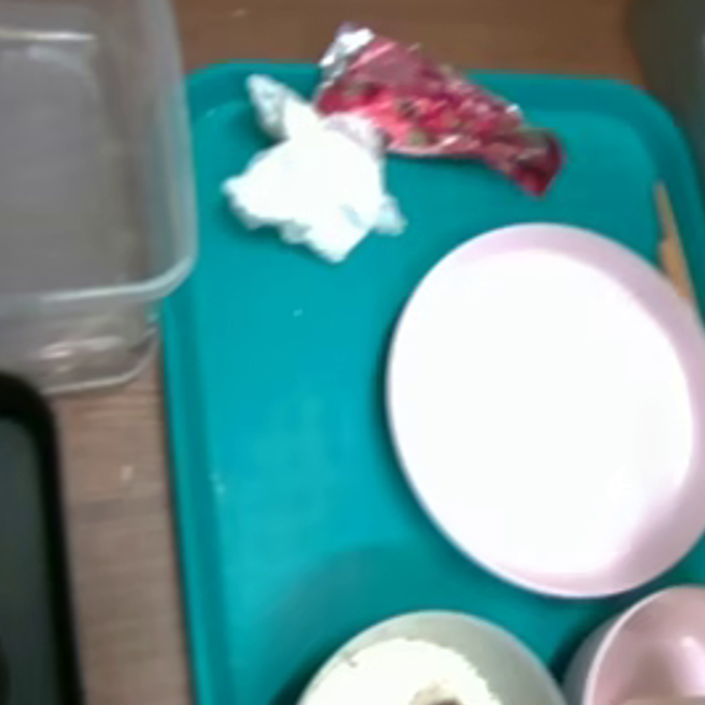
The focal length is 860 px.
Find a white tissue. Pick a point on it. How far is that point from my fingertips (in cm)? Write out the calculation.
Where the fingertips would meet: pixel (412, 656), depth ≈ 9.5 cm
White tissue: pixel (308, 192), depth ≈ 40.3 cm
Ahead = object depth − fingertip depth = 40.3 − 9.5 = 30.8 cm
Right of the fingertips ≈ -5.2 cm
Down from the fingertips ≈ -10.8 cm
Distance = √(ahead² + right² + down²) = √(30.8² + (-5.2)² + (-10.8)²) = 33.1 cm
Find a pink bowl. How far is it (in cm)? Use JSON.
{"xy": [693, 645], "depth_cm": 40.4}
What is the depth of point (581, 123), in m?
0.50
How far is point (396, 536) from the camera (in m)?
0.40
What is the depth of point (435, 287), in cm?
42.6
